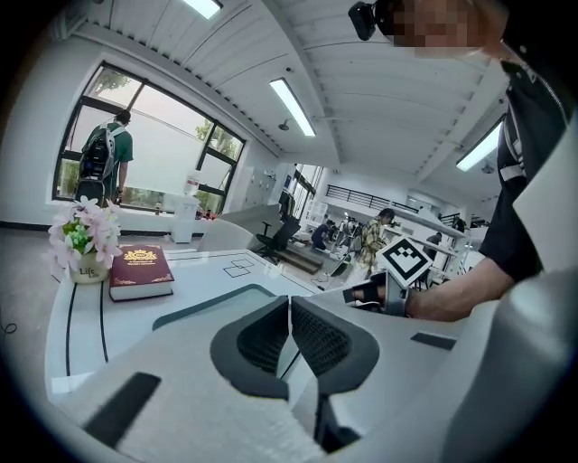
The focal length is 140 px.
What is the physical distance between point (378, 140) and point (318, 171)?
2.673m

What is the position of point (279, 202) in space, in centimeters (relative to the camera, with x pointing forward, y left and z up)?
(457.5, 33.7, 97.9)

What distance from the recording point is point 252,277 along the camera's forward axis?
1.739 feet

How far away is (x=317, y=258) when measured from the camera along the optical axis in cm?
330.8

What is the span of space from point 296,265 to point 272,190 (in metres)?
2.137

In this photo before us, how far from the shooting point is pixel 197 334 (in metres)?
0.208

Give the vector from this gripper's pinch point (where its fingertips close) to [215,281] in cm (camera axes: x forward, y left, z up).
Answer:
(30.1, 25.7, -11.8)

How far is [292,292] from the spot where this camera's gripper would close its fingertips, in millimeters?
446

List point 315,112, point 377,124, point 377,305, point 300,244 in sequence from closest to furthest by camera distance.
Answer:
point 377,305 < point 377,124 < point 315,112 < point 300,244

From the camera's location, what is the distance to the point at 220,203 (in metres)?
3.321

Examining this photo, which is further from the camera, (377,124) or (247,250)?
(377,124)

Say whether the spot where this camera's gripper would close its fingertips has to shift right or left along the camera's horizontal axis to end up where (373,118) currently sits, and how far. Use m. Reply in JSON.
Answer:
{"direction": "right", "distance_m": 1.284}

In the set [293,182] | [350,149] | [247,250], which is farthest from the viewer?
[293,182]

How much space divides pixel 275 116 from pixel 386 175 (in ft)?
9.304

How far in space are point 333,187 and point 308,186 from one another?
1.023 metres

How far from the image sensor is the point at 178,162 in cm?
210.6

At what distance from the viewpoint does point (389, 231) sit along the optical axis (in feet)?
7.830

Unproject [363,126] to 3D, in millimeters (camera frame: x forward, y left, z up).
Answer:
(1819, -1260, 1783)

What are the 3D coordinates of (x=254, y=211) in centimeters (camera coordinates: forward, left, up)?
(315.8, 83.3, 46.7)

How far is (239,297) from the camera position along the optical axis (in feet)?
1.247

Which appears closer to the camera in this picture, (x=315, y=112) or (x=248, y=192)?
(x=315, y=112)

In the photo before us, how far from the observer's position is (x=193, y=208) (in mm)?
2111

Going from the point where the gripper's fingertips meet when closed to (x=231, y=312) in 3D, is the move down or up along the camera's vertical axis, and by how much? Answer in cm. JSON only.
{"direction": "down", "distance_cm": 15.9}

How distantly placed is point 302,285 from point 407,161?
3.293 metres

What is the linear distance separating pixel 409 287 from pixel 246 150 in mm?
3830

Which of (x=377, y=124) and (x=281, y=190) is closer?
(x=377, y=124)

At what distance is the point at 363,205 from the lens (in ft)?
14.976
